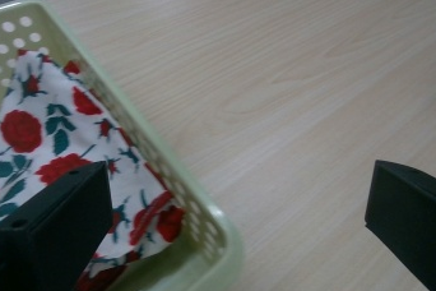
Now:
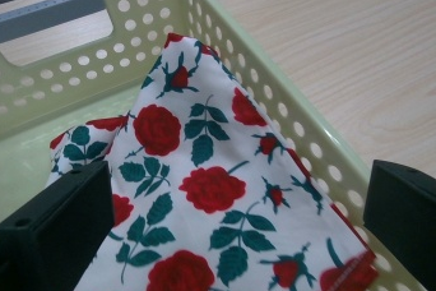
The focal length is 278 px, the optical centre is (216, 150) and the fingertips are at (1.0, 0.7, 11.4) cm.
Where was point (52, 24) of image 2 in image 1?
out of view
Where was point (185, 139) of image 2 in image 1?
[47, 135]
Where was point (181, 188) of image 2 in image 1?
[37, 172]
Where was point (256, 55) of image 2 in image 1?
[86, 58]
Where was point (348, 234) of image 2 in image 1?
[154, 182]
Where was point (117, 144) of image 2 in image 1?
out of view
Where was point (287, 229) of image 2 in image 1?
[117, 189]
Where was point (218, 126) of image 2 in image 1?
[66, 119]
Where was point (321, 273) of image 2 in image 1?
[135, 216]
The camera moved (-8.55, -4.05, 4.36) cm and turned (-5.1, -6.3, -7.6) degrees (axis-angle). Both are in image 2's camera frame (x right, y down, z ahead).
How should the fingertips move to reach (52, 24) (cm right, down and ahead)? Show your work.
In image 1: out of view, so can't triangulate
Estimated depth ≈ 19.3 cm
Right of the camera ≈ -11.5 cm
Down from the camera ≈ -8.9 cm
From the fingertips = (right, down, depth) - fingertips = (-11.5, -8.9, 19.3) - (1.0, 0.7, 11.4) = (-12.5, -9.6, 7.9) cm
Would the fingertips close on that exact spot? no
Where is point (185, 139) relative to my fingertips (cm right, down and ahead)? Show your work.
In image 1: (47, 135)
Lens distortion: small
With the camera's turn undone = (47, 135) rotated by (5.1, 6.3, 7.6) degrees = (89, 92)
Disparity in x = 89 - 185 = -96 px
Pixels from centre = 89 - 216 = -127 px
Depth = (focal length * move right - pixels from centre * move ahead) / disparity = (278 * (-8.55) - (-127) * 4.36) / (-96) = (-2376.9 - (-553.72)) / (-96) = -1823.18 / (-96) = 19.0 cm
Right of the camera = (x - centre x) * depth / focal length = (185 - 216) * 19.0 / 278 = -2.1 cm
Down from the camera = (y - centre y) * depth / focal length = (139 - 150) * 19.0 / 278 = -0.8 cm
From the fingertips = (right, down, depth) - fingertips = (-2.1, -0.8, 19.0) - (1.0, 0.7, 11.4) = (-3.1, -1.5, 7.6) cm
Would the fingertips close on that exact spot? no
